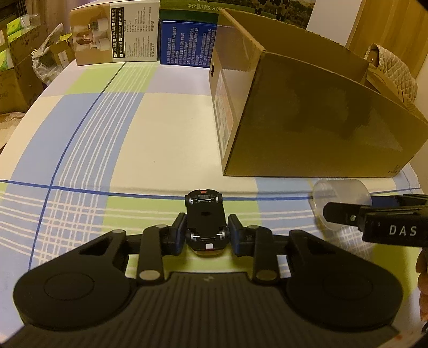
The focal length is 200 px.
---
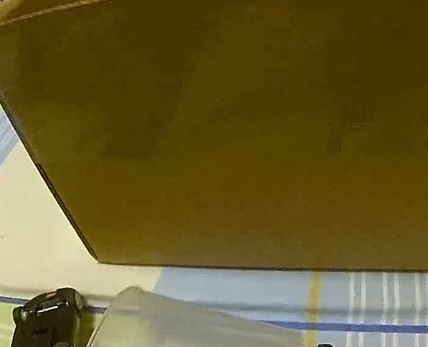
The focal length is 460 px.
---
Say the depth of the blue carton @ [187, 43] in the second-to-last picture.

approx. 0.308 m

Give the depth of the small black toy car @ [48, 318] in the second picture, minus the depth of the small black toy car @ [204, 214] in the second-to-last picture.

0.031 m

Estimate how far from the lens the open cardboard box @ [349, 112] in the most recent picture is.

approx. 0.133 m

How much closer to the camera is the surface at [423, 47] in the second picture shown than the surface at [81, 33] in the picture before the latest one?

0.146 m

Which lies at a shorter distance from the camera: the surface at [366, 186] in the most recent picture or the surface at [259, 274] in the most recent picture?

the surface at [366, 186] in the most recent picture

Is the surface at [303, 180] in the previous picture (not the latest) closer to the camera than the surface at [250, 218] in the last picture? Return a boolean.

false

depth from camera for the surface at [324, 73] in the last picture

approx. 0.125 m

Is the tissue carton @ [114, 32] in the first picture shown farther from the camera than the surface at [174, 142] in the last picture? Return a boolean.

true

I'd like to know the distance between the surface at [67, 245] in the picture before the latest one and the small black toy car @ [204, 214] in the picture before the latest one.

approx. 0.125 m

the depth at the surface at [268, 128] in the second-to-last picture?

approx. 0.149 m

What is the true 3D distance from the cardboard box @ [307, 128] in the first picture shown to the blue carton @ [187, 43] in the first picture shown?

approx. 0.279 m

